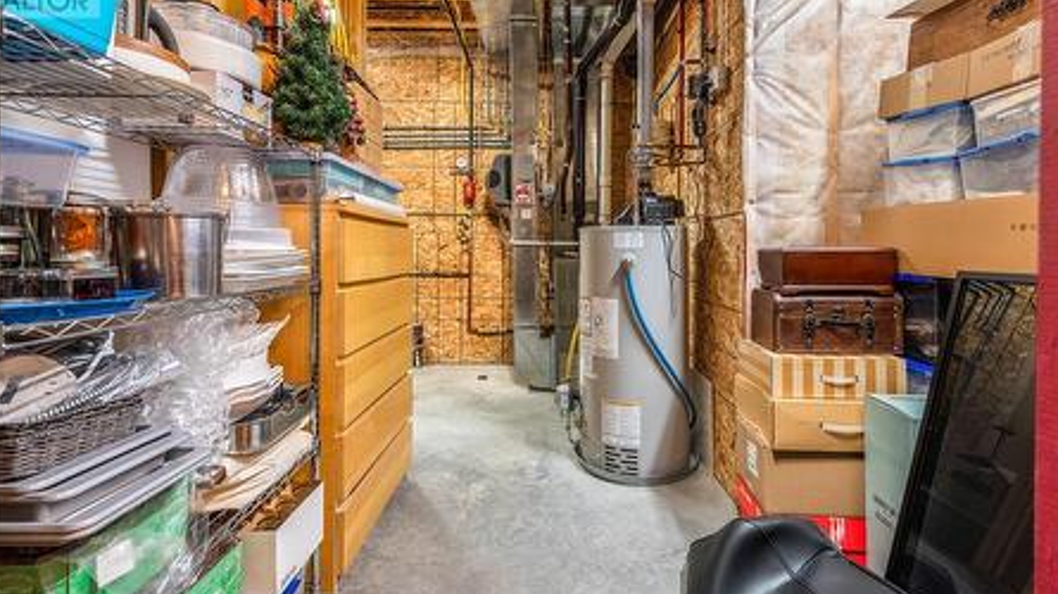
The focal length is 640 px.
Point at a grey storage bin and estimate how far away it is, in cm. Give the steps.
Position in the image: (888, 469)
Opposite edges: (876, 571), (897, 395)
Size in pixels = √((897 − 876)² + (571 − 395)²) = 177 px
True size ≈ 47.0 cm
Distance from the camera = focal length × true size ÷ size in pixels = 640 × 47.0 ÷ 177 = 169.9 cm
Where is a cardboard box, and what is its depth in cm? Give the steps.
Position in the image: (959, 236)
Opposite edges: (861, 234), (1037, 236)
Size in pixels = √((1037 − 861)² + (236 − 234)²) = 176 px
True size ≈ 46.5 cm
Distance from the camera = focal length × true size ÷ size in pixels = 640 × 46.5 ÷ 176 = 169.1 cm
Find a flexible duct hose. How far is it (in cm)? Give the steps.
Position in the image: (655, 348)
Opposite edges: (624, 262), (695, 428)
Size in pixels = √((695 − 624)² + (428 − 262)²) = 181 px
True size ≈ 73.8 cm
Distance from the camera = focal length × true size ÷ size in pixels = 640 × 73.8 ÷ 181 = 261.0 cm
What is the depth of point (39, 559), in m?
1.00
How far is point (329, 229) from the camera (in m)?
1.79
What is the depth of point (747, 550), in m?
1.21
